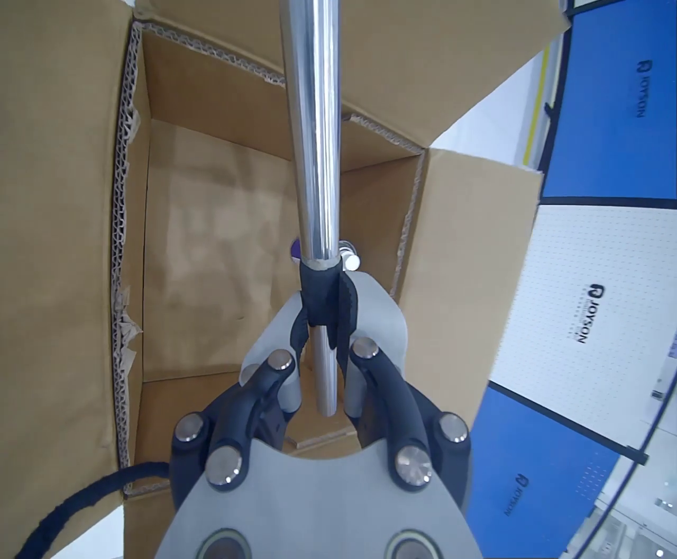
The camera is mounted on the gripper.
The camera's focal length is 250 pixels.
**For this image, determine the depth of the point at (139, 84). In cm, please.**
14 centimetres

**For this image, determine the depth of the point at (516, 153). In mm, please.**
1756 millimetres

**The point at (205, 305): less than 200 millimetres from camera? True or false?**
false

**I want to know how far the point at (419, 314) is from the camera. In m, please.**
0.26 metres

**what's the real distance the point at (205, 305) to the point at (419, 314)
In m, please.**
0.25 metres

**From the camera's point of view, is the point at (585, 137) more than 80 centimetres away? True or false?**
true

